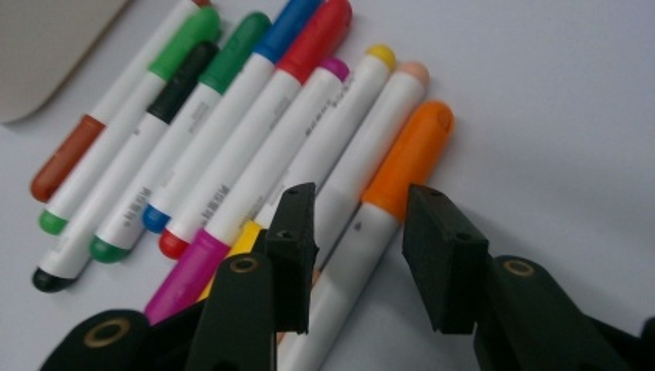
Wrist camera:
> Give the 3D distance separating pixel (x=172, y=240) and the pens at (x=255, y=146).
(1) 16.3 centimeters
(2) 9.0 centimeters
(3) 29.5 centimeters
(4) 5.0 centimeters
4
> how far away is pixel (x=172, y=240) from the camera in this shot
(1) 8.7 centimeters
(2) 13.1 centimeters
2
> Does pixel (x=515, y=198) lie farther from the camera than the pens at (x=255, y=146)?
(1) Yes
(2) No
2
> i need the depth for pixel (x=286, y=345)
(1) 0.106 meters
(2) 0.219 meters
1
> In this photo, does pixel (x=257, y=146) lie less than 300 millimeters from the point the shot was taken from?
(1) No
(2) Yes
2
